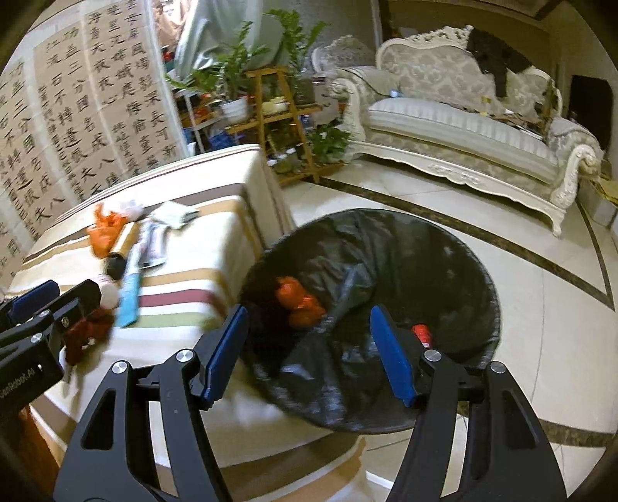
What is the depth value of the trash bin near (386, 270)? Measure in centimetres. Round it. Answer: Around 30 centimetres.
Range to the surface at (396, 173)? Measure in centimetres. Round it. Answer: Maybe 148 centimetres.
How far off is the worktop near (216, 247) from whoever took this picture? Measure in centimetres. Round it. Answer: Estimated at 19 centimetres.
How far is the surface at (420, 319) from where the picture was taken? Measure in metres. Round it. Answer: Close to 0.29 metres.
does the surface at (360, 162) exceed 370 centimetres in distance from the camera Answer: no
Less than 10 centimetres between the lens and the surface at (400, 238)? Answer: no
